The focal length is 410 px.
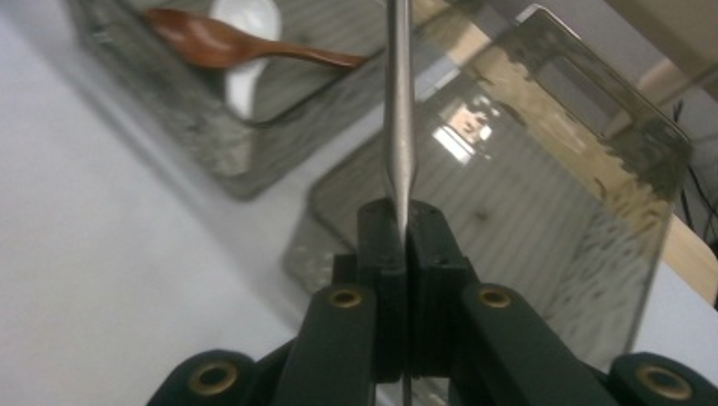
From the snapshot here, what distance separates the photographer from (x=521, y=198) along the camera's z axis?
309 millimetres

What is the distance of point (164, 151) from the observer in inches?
9.13

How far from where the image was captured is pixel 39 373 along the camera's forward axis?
17.1 cm

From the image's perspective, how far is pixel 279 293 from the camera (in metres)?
0.219

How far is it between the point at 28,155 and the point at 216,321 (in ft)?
0.425

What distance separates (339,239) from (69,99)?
0.184m

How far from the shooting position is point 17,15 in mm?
239

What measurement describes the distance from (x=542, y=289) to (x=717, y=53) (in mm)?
1394

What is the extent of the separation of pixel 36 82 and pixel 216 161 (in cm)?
11.6

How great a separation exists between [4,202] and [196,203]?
86 millimetres

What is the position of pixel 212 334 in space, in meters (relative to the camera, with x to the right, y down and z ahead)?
(-0.072, 0.065, 0.200)

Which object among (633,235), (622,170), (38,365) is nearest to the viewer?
(38,365)

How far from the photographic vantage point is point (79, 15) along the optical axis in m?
0.217

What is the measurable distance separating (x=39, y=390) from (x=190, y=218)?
0.097 m

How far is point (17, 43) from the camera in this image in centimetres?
23.2

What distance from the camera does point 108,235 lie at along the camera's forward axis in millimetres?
204

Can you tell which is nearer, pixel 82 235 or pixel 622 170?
pixel 82 235

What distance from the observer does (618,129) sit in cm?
31.5

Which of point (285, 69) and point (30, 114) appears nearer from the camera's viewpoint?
point (30, 114)

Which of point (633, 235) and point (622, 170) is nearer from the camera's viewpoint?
point (633, 235)

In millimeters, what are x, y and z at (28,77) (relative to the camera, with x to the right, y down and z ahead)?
(-185, -70, 225)

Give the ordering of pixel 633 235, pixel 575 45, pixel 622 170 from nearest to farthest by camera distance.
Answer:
1. pixel 633 235
2. pixel 575 45
3. pixel 622 170

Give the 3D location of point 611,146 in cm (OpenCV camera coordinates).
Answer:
(20.4, -4.6, 32.5)
